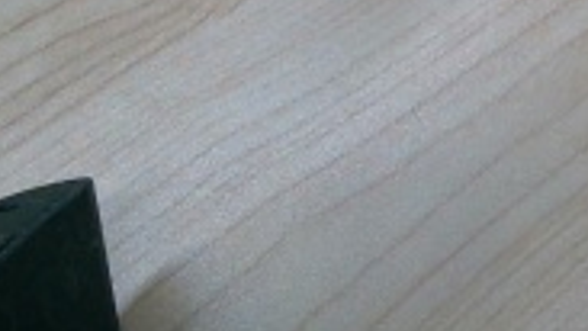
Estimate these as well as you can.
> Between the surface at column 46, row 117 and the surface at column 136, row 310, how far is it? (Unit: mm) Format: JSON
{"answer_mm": 36}
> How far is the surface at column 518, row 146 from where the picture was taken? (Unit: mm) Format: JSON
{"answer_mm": 103}
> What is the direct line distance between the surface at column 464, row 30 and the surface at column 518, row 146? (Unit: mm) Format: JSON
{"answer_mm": 23}
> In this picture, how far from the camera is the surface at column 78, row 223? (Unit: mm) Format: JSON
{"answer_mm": 78}
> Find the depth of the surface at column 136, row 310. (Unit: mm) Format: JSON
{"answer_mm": 99}
